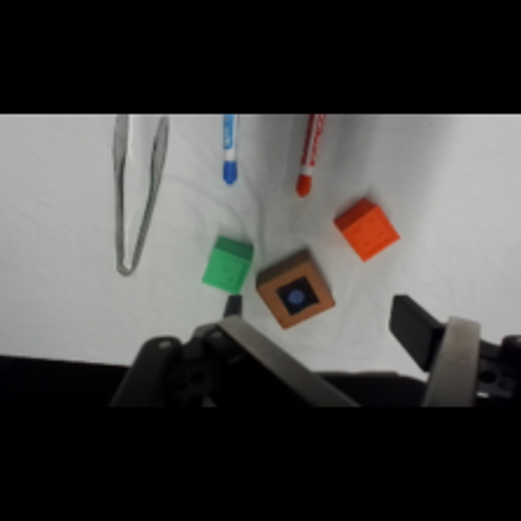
Prompt: Suppose the camera faces due south. Is the orange cube at x=366, y=229 on the west or east side of the green cube at x=229, y=263?
Response: west

Prompt: If the green cube at x=229, y=263 is dragged toward the orange cube at x=366, y=229, which side of the green cube at x=229, y=263 trails, left or right?
Response: left

Prompt: For a loop over y counting up from 0 in top-left-origin pixel coordinates, which is reached first, the red pen at x=308, y=156 or the green cube at x=229, y=263?
Response: the red pen

